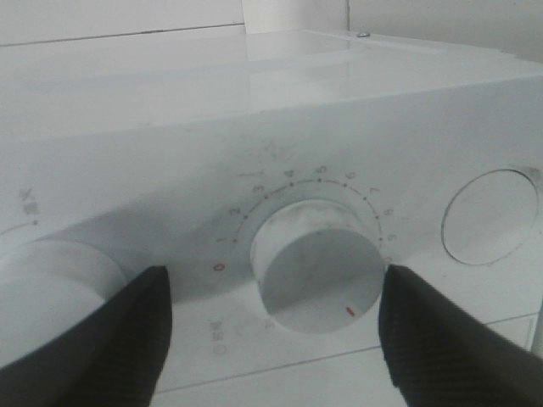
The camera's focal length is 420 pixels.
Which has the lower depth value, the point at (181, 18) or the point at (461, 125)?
the point at (461, 125)
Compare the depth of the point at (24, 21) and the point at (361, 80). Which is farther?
the point at (24, 21)
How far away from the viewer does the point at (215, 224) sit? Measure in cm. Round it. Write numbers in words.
twelve centimetres
